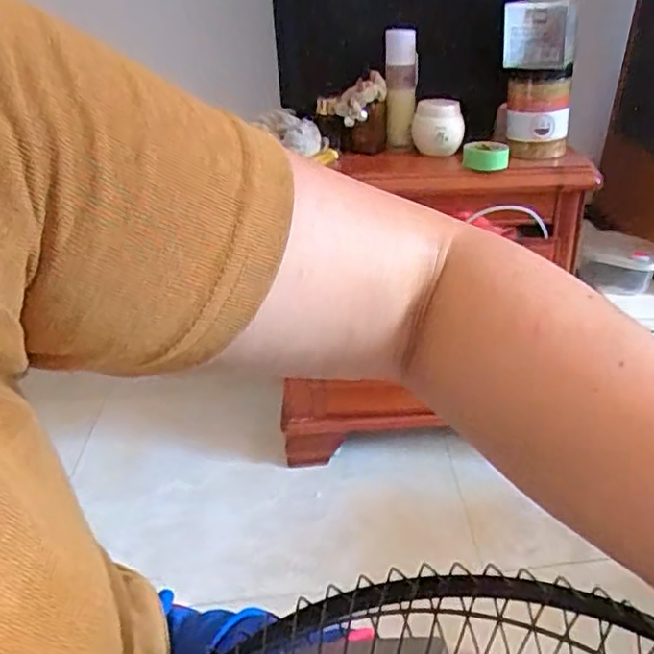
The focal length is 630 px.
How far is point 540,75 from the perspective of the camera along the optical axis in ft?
2.507

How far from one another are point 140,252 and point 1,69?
0.057 m

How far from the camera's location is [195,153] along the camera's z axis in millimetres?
197

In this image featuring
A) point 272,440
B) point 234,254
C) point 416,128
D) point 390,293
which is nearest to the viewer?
point 234,254

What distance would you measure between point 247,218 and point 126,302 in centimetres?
4.5

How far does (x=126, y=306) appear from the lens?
192 mm

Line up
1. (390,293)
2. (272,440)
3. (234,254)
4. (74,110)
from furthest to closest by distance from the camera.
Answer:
(272,440) → (390,293) → (234,254) → (74,110)

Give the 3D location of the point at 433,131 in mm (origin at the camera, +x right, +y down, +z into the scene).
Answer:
(147, -269, 838)

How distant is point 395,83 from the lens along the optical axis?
0.849m

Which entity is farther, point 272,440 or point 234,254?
point 272,440

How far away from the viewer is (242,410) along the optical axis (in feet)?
3.649

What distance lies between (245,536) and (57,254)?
88.5cm

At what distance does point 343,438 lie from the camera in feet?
3.482

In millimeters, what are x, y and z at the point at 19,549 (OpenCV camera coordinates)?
(-82, 59, 185)

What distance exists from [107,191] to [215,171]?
0.035 metres

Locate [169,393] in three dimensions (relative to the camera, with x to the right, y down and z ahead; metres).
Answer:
(-0.271, 0.113, 1.143)

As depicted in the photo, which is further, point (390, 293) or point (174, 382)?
point (174, 382)

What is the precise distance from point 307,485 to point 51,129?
889mm

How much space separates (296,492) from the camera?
1.000m

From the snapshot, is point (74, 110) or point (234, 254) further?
point (234, 254)

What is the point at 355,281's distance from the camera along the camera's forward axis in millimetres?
234

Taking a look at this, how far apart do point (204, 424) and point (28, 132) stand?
3.311 feet

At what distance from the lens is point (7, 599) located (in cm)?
18.2
